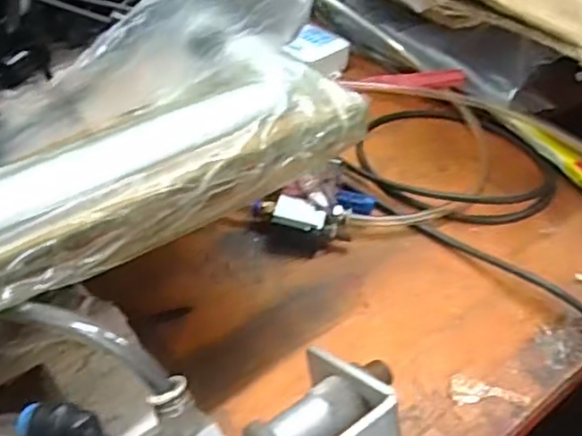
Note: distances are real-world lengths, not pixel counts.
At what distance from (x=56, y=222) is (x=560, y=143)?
0.430m

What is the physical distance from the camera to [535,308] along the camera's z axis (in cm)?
41.1

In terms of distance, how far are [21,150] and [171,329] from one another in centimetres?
15.1

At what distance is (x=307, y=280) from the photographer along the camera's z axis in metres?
0.419

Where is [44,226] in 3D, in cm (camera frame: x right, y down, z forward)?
(-9.2, 0.3, 23.9)

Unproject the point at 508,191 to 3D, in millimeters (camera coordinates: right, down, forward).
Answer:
(173, -21, 507)

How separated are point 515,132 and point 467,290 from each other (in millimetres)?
202

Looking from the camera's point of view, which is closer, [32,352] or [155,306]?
[32,352]

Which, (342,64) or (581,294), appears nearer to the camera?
(581,294)

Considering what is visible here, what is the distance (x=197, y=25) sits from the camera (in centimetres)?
29.8

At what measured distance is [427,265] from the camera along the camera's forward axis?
17.03 inches

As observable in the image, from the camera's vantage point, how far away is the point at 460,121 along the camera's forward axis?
578mm

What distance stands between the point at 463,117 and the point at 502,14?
0.335ft

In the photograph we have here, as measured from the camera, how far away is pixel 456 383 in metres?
0.363

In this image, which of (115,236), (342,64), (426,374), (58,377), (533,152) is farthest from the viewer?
(342,64)

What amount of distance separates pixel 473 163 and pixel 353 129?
0.762 feet

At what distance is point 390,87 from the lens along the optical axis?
617 mm

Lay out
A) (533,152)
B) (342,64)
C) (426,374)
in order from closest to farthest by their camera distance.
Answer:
(426,374) → (533,152) → (342,64)

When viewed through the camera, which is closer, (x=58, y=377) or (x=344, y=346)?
(x=58, y=377)

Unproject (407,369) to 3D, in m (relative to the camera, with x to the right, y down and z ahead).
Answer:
(0.068, 0.088, 0.370)

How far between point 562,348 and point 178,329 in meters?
0.233

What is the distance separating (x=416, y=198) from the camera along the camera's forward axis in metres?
0.492

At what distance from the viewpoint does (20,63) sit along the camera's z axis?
1.025 ft
